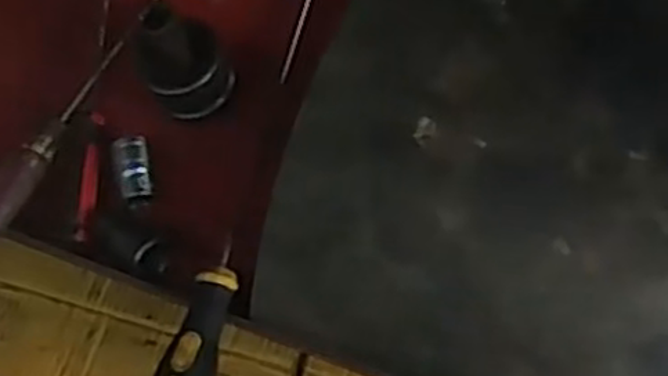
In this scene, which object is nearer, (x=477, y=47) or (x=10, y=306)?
(x=477, y=47)

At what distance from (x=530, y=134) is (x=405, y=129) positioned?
7.2 centimetres

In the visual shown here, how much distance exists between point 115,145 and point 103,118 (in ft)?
0.095

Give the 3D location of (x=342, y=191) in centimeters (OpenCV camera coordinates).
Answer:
(0.5, 0.2, 50.0)

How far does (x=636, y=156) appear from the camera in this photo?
0.513 meters

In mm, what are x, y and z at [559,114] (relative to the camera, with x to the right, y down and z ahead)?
(131, -43, 536)

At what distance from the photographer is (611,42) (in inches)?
21.94

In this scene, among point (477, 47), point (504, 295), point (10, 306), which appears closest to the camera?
point (504, 295)

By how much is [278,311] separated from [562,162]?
0.578 feet

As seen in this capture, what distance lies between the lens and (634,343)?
46.8cm

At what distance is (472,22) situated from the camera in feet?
1.871

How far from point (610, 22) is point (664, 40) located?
34mm

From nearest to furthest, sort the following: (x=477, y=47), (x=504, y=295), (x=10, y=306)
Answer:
(x=504, y=295) < (x=477, y=47) < (x=10, y=306)

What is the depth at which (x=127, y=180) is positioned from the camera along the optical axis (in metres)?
0.563

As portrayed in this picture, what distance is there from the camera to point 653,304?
18.57 inches

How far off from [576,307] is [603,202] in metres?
0.061

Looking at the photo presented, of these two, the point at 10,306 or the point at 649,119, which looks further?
the point at 10,306

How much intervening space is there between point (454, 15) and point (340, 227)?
16.3 centimetres

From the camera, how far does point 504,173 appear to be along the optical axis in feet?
1.671

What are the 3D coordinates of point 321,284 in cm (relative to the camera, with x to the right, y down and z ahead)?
(-0.6, 5.1, 50.1)

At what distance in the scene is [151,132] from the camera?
58.2cm

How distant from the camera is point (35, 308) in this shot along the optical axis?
0.711 m

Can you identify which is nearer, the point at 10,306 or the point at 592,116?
the point at 592,116
